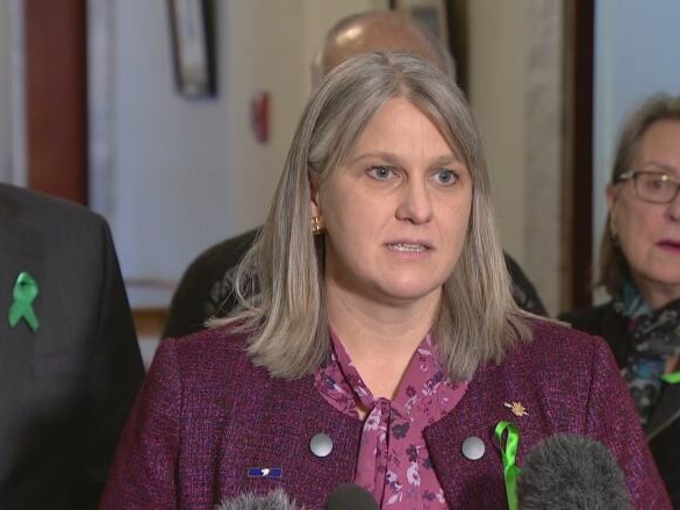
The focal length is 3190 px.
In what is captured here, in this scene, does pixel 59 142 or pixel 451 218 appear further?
pixel 59 142

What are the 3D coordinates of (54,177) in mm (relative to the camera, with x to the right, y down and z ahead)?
(-1459, -397, 16308)

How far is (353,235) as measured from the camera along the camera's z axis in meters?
4.51

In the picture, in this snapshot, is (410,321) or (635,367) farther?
(635,367)

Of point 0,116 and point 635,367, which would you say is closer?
point 635,367

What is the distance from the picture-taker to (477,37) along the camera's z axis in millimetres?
9529

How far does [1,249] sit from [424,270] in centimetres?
126

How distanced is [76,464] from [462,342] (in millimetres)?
1133

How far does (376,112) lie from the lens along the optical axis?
4.52 metres

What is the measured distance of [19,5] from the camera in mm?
15676

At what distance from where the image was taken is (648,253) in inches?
253

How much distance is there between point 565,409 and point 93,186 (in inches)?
486

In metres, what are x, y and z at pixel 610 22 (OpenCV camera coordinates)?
(0.70, -0.60, 8.28)

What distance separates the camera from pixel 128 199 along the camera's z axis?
1713 centimetres

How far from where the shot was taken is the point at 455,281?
482 cm

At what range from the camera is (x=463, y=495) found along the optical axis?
14.4 ft

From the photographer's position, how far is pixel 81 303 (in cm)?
569

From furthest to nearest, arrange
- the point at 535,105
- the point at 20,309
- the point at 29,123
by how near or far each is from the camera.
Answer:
the point at 29,123
the point at 535,105
the point at 20,309

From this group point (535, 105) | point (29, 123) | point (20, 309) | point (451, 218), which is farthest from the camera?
point (29, 123)

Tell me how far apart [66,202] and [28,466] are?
591 millimetres

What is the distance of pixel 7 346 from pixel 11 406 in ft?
0.34

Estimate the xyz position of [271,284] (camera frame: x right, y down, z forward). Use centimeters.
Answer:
(-10, 4, 486)

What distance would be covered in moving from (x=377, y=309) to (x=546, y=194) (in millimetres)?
4141
